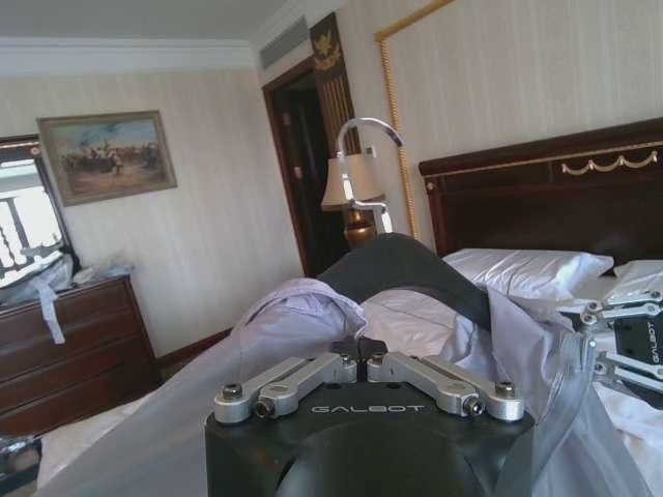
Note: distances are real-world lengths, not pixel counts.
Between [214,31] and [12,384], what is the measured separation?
2.88 m

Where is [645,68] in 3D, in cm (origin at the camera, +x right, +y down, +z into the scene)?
(118.3, -70.4, 153.5)

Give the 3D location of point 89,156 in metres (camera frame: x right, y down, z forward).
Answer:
(-1.789, -0.716, 2.963)

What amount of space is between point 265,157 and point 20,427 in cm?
268.2

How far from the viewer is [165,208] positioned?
3304 mm

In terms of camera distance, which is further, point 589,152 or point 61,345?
point 61,345

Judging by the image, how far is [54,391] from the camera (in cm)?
249.7

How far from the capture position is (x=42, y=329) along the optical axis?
2444 mm

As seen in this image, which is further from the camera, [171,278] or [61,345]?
[171,278]

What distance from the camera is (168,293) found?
10.995ft

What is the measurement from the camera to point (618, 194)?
1686mm

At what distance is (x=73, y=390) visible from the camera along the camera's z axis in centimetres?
255.6

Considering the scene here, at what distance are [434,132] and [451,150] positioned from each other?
6.14 inches

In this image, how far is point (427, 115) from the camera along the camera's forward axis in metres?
2.37

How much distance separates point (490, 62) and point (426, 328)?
55.25 inches

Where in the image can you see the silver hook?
(359, 121)

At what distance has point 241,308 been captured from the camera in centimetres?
372.3

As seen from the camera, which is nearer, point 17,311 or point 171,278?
point 17,311
